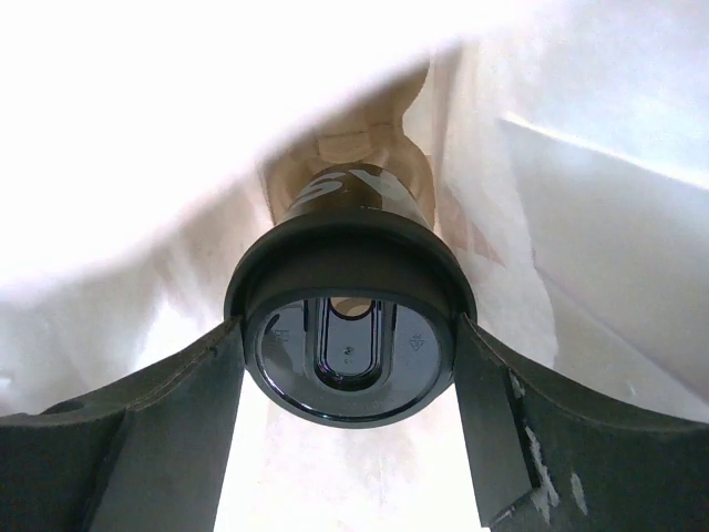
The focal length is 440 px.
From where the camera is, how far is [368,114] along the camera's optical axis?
216 millimetres

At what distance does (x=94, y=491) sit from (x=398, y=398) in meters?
0.101

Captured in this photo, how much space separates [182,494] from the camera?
0.092 meters

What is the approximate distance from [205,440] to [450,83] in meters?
0.190

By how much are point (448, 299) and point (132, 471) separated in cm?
9.9

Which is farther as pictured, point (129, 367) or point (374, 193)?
point (129, 367)

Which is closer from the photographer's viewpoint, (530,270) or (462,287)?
(462,287)

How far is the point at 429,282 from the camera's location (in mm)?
135

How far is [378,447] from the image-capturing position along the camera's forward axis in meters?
0.265

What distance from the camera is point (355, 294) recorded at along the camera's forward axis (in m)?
0.123

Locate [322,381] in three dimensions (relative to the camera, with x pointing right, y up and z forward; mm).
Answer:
(-11, -37, 147)

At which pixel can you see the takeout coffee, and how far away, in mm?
(346, 262), 129 mm

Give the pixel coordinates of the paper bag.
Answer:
[576,200]

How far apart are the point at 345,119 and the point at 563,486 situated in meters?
0.187

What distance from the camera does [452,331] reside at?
13.8cm

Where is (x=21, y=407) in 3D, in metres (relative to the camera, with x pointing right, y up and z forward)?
(-0.232, -0.095, 0.300)

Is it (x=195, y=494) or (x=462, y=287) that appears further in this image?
(x=462, y=287)

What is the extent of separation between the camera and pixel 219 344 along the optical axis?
11.7 cm

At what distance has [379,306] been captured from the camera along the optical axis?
136 mm
